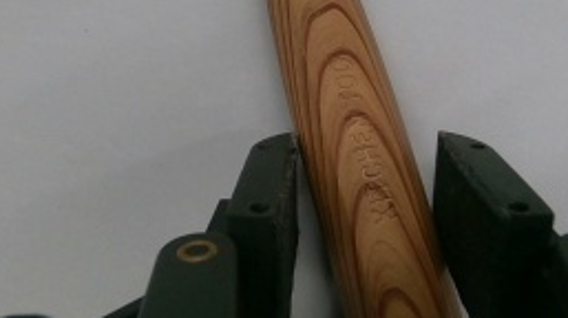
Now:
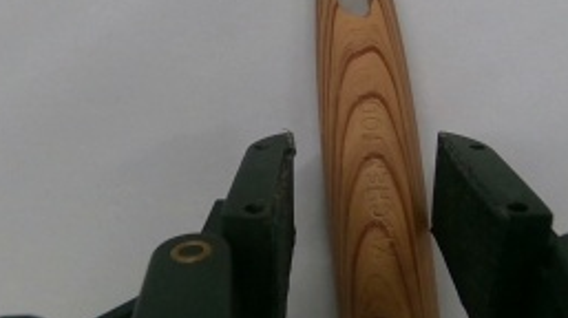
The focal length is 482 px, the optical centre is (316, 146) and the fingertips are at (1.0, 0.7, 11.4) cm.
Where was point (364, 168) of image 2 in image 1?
[346, 129]
